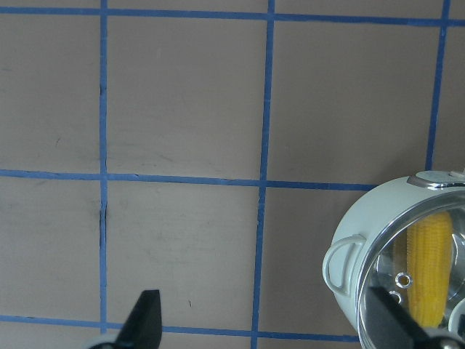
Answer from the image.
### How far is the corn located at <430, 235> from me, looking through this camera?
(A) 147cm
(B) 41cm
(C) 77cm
(B) 41cm

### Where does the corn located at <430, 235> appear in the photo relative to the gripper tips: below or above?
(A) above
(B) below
(A) above

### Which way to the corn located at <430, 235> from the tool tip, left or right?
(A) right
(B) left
(A) right

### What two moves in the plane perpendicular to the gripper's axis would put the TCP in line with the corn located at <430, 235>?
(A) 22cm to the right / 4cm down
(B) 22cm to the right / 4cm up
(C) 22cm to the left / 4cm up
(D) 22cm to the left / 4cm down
(A) 22cm to the right / 4cm down

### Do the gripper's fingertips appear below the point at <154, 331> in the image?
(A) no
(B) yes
(A) no

